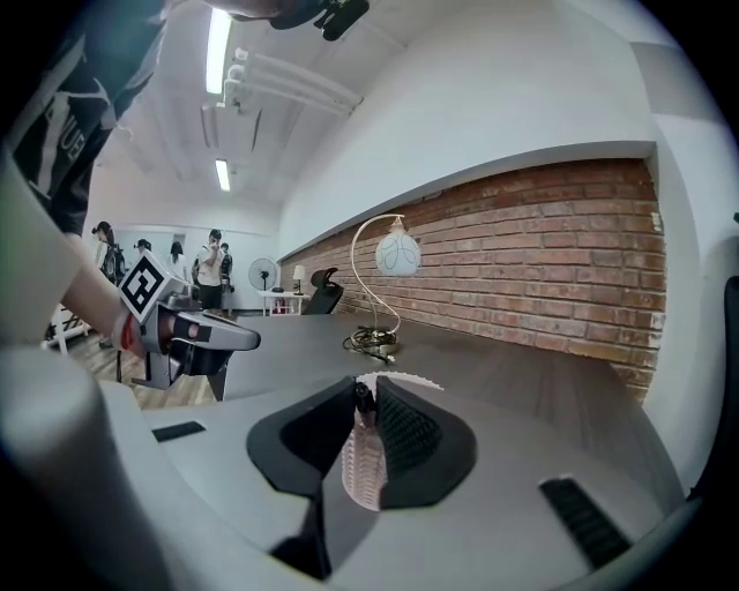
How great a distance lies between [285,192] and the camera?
3824 millimetres

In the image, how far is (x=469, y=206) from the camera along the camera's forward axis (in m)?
0.688

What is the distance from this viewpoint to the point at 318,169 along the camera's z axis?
2.045m

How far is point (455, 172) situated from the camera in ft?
1.974

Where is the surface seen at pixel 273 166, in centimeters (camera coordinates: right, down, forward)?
(-193.5, -250.1, 277.9)

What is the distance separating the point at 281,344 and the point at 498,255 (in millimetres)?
840

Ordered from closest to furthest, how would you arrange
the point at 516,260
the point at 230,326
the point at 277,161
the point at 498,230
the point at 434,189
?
the point at 230,326
the point at 516,260
the point at 498,230
the point at 434,189
the point at 277,161

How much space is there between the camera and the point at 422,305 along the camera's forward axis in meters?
0.895

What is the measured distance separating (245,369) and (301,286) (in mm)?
2391

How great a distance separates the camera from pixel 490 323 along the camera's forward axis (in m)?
0.616

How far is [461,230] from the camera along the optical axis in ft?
2.390

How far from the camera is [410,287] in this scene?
3.155 ft

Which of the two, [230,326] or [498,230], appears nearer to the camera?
[230,326]

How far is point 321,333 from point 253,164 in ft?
12.897

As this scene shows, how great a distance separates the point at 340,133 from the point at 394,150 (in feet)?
4.225

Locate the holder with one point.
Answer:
(364,468)

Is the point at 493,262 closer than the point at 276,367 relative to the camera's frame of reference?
No

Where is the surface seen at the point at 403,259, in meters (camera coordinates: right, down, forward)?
(0.090, -0.087, 0.456)
